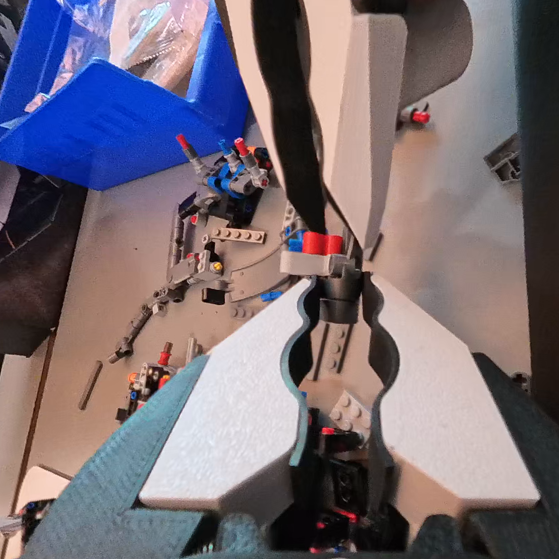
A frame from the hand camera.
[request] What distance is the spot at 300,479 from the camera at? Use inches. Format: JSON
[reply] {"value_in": 2.8}
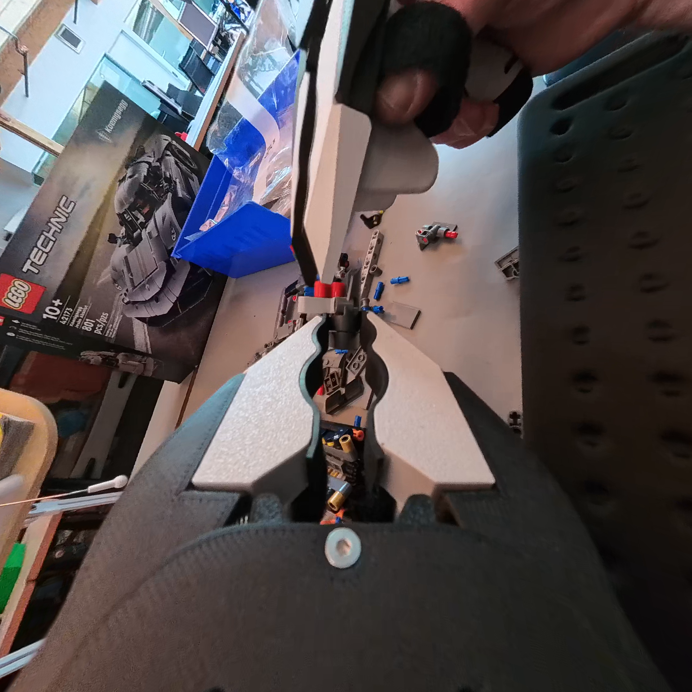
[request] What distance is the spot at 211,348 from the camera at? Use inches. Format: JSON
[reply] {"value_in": 19.6}
